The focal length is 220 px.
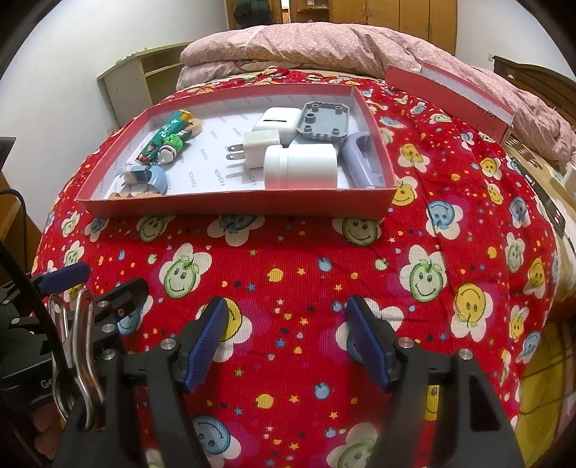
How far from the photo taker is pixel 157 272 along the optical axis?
13.7 cm

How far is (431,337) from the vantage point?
100 millimetres

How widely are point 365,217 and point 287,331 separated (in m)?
0.09

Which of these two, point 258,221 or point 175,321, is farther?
point 258,221

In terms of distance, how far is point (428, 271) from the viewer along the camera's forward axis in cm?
12.4

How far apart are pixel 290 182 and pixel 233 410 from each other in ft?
0.44

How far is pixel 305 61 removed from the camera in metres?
0.55

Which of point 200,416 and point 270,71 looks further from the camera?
point 270,71

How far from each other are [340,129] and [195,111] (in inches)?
7.60

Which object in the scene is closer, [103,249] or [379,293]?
[379,293]

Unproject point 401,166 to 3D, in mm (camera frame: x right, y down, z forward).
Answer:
(103, -69, 174)

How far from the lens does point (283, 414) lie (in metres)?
0.09

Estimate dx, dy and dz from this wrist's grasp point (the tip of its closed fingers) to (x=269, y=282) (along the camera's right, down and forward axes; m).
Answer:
(-0.012, -0.012, 0.000)

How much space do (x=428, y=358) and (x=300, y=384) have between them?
0.07m

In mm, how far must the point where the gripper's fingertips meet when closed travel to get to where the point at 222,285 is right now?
43

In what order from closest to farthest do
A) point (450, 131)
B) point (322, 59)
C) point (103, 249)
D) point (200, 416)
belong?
1. point (200, 416)
2. point (103, 249)
3. point (450, 131)
4. point (322, 59)

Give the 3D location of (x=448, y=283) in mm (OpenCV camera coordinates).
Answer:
(103, 26, 113)

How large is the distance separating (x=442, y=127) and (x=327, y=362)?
262mm

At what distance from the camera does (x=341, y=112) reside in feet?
0.61

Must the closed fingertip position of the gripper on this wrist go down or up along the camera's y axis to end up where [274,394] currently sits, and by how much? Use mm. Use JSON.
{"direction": "down", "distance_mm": 44}

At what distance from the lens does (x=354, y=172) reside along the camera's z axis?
15.5 centimetres

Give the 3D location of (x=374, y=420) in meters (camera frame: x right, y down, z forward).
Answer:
(0.046, 0.096, 0.084)

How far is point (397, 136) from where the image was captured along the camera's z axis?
19.4 centimetres

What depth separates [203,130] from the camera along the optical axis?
8.73 inches

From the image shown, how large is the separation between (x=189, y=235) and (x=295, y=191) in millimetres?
83

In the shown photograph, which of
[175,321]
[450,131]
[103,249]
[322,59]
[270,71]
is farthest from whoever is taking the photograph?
[322,59]

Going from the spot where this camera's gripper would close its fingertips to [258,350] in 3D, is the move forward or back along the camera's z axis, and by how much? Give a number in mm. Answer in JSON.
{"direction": "back", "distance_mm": 20}
